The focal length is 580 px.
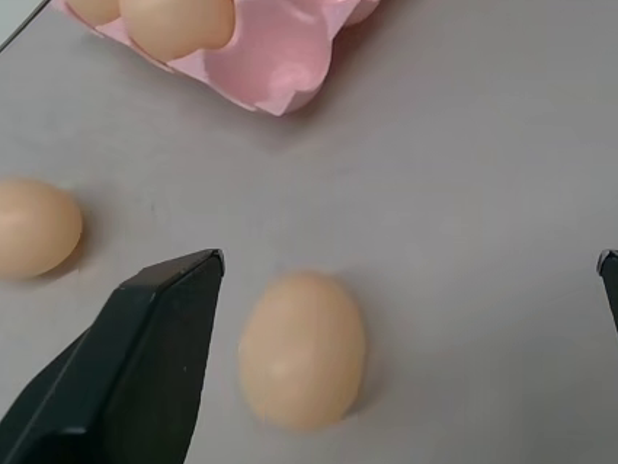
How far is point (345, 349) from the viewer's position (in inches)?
6.27

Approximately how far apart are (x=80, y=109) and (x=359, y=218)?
0.482 feet

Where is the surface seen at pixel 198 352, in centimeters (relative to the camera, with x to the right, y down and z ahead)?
(-1.7, 1.9, 9.1)

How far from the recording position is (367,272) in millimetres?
191

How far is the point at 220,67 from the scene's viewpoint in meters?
0.222

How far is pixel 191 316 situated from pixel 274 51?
0.526 feet

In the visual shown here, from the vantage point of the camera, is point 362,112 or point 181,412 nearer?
point 181,412

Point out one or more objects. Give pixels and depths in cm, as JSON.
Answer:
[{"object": "loose eggs", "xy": [303, 349], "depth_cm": 15.6}]

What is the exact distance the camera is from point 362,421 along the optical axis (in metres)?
0.170

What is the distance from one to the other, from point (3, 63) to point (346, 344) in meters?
0.243

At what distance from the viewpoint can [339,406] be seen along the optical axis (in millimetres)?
160

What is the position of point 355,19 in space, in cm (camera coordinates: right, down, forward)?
(1.8, -8.3, 22.5)

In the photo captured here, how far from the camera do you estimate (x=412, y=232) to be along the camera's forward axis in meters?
0.193

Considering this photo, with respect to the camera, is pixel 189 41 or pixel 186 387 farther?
pixel 189 41

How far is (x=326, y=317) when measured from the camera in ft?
0.526

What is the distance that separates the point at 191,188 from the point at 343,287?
0.078 m

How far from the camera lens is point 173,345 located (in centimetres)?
7.8

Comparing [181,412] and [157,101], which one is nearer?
[181,412]
